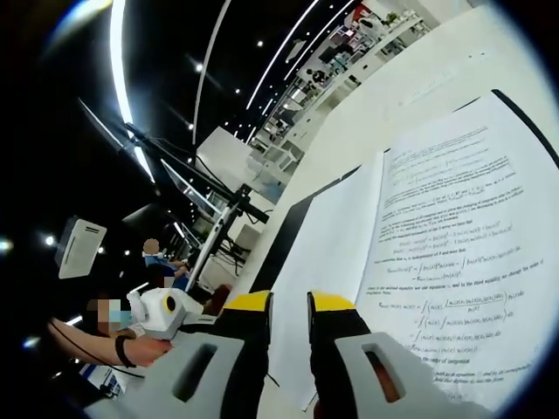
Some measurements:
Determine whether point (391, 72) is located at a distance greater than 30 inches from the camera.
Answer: No
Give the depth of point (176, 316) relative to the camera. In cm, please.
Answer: 21.0 centimetres
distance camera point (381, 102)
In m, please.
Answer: 0.346 metres
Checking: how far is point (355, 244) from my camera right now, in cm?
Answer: 17.8 centimetres
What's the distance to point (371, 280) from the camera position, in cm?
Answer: 13.1 centimetres
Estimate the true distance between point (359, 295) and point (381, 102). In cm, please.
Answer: 43.3 centimetres
